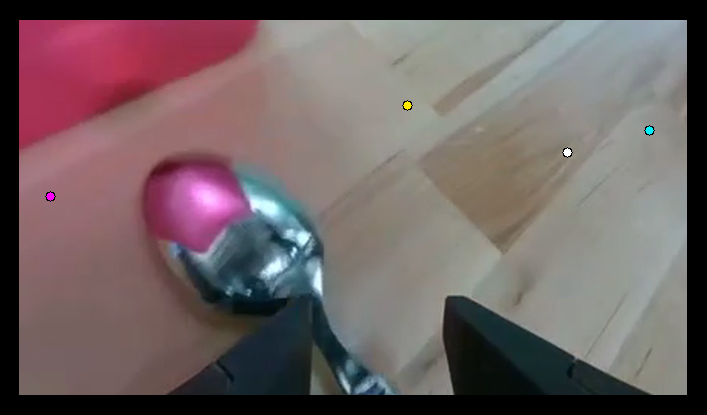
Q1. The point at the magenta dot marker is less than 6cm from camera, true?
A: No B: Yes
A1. A

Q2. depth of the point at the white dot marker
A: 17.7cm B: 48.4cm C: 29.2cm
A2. A

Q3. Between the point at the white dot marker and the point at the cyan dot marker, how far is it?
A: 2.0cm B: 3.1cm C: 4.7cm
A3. C

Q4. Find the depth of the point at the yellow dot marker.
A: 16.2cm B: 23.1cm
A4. A

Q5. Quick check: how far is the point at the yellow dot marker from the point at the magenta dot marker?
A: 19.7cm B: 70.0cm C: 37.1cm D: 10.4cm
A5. D

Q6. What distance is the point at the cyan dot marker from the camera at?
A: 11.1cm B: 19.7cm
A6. B

